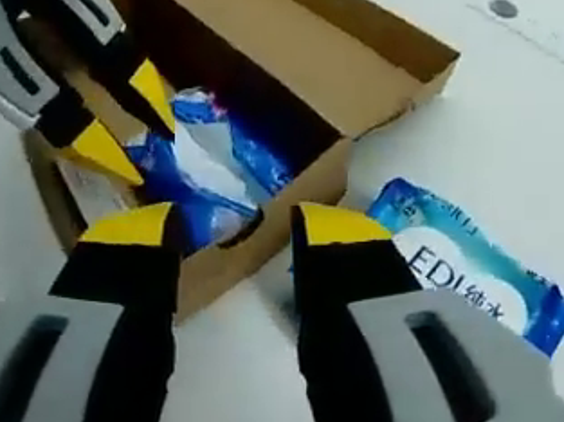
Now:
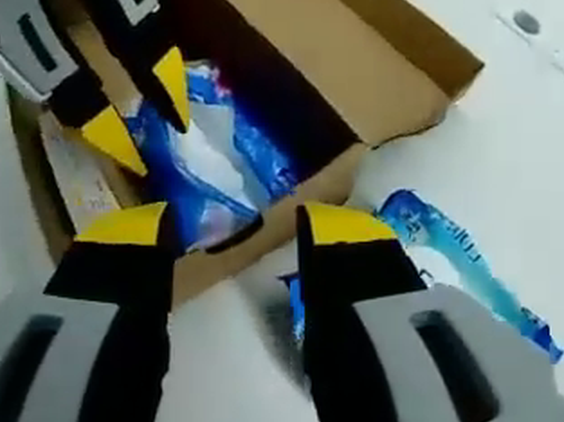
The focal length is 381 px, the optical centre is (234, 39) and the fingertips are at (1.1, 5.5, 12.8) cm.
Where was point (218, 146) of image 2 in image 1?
[220, 160]
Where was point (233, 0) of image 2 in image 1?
[218, 30]
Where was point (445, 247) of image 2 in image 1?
[442, 225]
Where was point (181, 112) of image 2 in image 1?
[165, 119]
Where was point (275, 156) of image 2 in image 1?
[273, 163]
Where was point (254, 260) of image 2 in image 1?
[267, 260]
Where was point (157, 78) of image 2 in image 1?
[136, 90]
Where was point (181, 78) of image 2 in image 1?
[160, 90]
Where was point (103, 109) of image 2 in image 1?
[89, 123]
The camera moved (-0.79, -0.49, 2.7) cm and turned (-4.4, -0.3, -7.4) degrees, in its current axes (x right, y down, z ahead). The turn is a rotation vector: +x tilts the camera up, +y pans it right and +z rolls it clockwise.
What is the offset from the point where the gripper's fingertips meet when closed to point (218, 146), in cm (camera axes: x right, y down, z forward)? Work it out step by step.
Match in image 1: (220, 160)
Lens distortion: small
With the camera's turn undone = (220, 160) rotated by (4.4, 0.3, 7.4) degrees = (209, 126)
Parallax in y = 126 − 146 = -20 px
Pixels from centre = 126 − 39 = 87 px
Depth = (focal length × move down − pixels from centre × move ahead) ÷ parallax = (381 × (-0.49) − 87 × 2.7) ÷ (-20) = (-186.69 − 234.9) ÷ (-20) = -421.59 ÷ (-20) = 21.1 cm
Right of the camera ≈ -0.9 cm
Down from the camera ≈ 6.1 cm
From the fingertips = (right, down, depth) − fingertips = (-0.9, 6.1, 21.1) − (1.1, 5.5, 12.8) = (-2.0, 0.6, 8.3) cm
Is that point where the fingertips would close? no
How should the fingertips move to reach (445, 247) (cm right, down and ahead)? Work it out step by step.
Match in image 1: (442, 225)
Lens distortion: too large to triangulate
Estimated depth ≈ 17.2 cm
Right of the camera ≈ 12.3 cm
Down from the camera ≈ 12.1 cm
From the fingertips = (right, down, depth) − fingertips = (12.3, 12.1, 17.2) − (1.1, 5.5, 12.8) = (11.2, 6.6, 4.4) cm
Is that point where the fingertips would close? no
